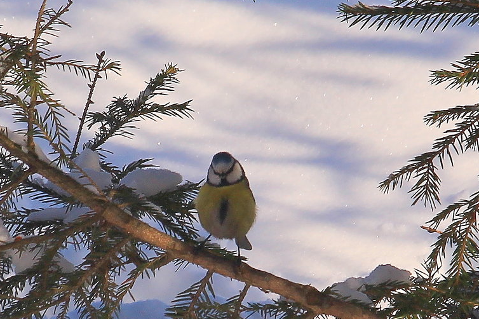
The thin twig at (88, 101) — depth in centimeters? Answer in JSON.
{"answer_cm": 80.0}
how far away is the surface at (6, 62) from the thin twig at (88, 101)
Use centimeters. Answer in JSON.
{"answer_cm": 8.7}
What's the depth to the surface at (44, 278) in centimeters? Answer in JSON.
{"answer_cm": 82.8}
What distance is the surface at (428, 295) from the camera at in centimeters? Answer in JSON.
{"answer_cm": 82.5}
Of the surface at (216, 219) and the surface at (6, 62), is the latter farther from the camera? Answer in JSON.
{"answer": false}
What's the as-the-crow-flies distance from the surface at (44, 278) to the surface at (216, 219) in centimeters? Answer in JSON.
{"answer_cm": 19.5}
